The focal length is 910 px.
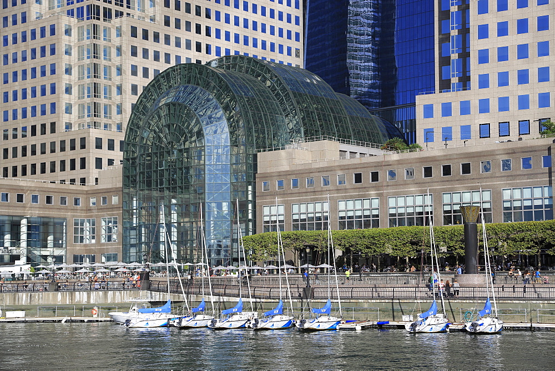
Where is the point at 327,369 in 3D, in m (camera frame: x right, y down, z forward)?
(3.40, 12.43, 61.94)

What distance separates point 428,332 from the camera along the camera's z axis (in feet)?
257

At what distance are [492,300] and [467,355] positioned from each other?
13951 mm

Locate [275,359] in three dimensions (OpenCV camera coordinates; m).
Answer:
(-0.18, 12.62, 66.50)

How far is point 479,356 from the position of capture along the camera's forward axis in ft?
215

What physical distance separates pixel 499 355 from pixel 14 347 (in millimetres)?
38226

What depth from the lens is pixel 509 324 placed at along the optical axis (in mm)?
78625

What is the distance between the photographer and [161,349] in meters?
73.2

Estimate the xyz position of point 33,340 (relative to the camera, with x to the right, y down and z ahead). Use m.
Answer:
(-21.19, 13.40, 79.19)

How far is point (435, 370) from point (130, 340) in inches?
1162

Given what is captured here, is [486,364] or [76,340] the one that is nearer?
[486,364]

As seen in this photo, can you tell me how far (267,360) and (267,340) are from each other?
10.7m

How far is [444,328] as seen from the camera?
259ft

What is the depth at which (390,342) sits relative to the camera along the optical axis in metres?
73.2

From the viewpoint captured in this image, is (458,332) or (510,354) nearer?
(510,354)

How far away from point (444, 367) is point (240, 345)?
19181 millimetres

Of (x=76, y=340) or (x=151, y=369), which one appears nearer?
(x=151, y=369)

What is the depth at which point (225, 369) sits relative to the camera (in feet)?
205

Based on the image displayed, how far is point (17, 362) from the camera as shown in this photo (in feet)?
217

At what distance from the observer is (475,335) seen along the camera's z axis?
249 ft

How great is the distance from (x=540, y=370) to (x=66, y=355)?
35.0 meters
